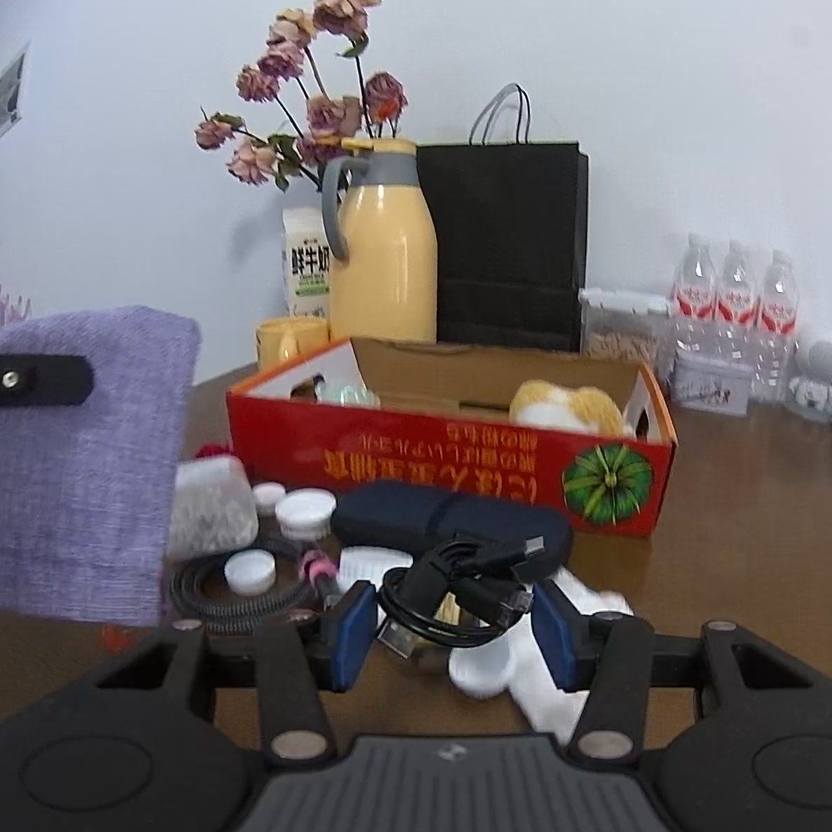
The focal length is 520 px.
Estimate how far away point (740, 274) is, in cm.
61.7
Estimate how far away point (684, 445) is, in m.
0.496
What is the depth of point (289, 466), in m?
0.384
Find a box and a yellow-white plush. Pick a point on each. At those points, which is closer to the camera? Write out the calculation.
Box: at (447, 458), depth ≈ 34.6 cm
Yellow-white plush: at (570, 402), depth ≈ 42.8 cm
Depths: 34.6 < 42.8
Answer: box
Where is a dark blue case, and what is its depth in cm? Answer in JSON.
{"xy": [447, 514], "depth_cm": 29.8}
